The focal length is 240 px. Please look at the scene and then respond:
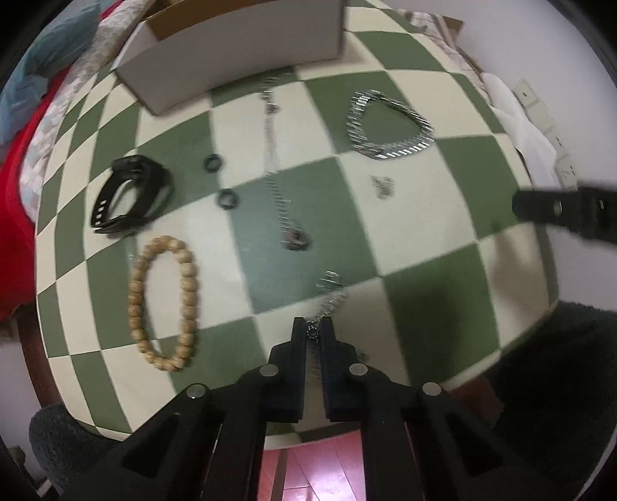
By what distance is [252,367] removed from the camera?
0.127m

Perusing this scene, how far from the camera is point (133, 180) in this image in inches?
5.63

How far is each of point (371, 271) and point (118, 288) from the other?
0.594ft

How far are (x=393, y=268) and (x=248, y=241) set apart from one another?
85 mm

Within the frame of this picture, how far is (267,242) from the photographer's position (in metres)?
0.135

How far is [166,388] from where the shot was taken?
0.126 metres

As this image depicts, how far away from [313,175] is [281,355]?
0.341ft

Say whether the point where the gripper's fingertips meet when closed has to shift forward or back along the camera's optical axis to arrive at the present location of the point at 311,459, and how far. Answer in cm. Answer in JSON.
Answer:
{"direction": "forward", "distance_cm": 39.4}

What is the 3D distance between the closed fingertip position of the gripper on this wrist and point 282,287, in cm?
2.5

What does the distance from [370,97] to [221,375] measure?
221 mm

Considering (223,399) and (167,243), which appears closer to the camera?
(223,399)

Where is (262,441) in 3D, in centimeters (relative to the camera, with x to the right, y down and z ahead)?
(-1.3, 4.9, 5.0)

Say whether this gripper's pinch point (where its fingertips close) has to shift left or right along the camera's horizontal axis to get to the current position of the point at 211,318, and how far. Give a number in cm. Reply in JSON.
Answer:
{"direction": "left", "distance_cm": 6.0}

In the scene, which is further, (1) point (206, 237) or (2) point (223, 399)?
(1) point (206, 237)

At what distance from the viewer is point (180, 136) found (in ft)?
0.478

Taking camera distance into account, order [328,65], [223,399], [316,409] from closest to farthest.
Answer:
[223,399]
[316,409]
[328,65]

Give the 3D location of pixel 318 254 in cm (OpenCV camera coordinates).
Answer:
(0.4, -0.4, 13.3)

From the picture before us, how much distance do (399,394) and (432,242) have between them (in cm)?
9.9

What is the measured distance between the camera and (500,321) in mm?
124

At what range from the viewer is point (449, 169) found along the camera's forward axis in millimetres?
137

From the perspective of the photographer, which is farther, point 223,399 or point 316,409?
point 316,409

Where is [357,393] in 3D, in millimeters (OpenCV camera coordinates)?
(15, 43, 67)

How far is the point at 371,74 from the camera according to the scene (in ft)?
0.483

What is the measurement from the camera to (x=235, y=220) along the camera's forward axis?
0.137 meters

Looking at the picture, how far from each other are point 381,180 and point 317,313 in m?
0.089

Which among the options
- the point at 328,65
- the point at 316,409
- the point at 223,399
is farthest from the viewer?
the point at 328,65

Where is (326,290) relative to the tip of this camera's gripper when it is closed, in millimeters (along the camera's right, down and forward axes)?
(9, -18, 0)
